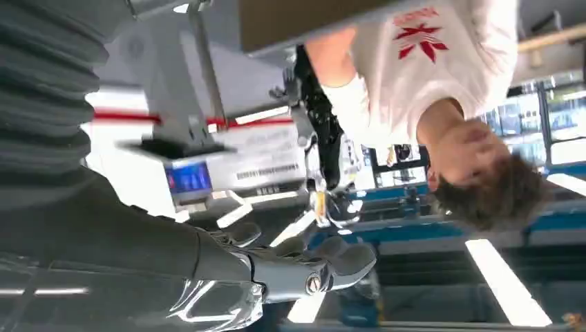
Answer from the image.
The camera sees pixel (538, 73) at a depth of 2.4 metres.
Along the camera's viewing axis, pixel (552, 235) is 3.5 metres out.
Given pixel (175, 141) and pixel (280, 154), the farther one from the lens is pixel (280, 154).
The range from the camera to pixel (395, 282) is 3.3 metres.
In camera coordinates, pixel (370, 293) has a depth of 2.1 metres.
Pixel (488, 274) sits 2.6 metres from the camera.
